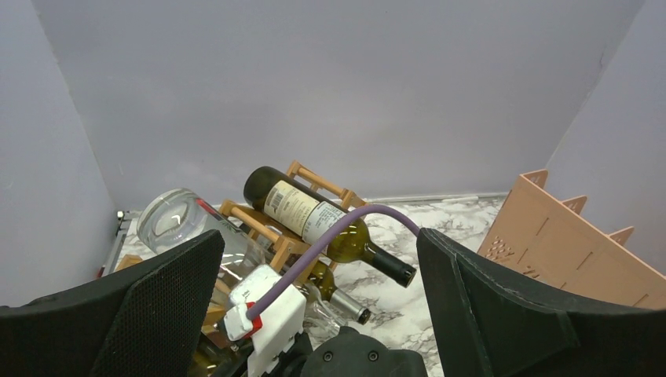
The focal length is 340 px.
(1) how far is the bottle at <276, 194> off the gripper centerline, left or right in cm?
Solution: 8.2cm left
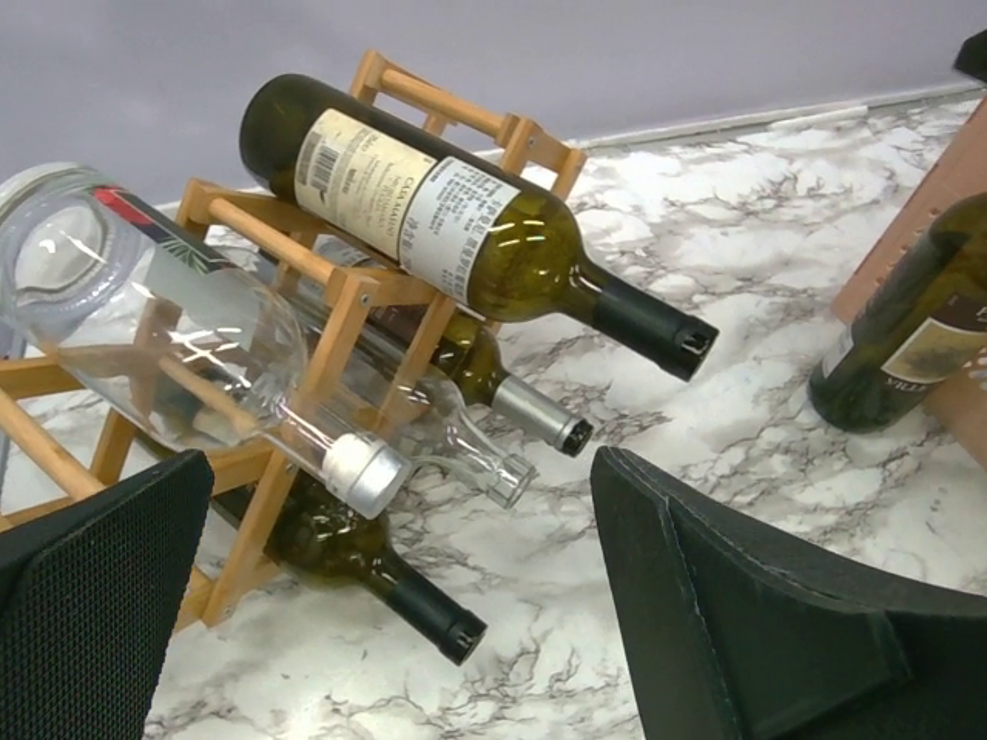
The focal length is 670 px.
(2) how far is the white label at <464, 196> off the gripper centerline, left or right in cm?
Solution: 2.6cm right
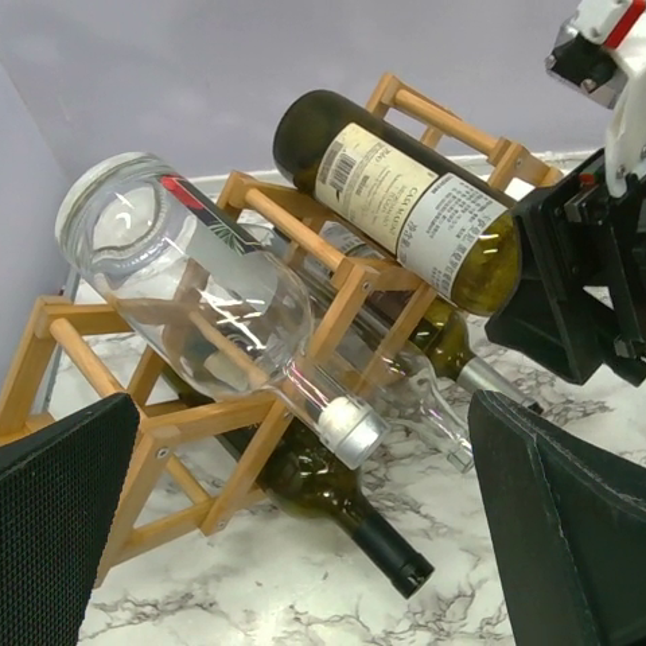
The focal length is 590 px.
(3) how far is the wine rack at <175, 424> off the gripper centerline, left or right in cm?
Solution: 7.6cm left
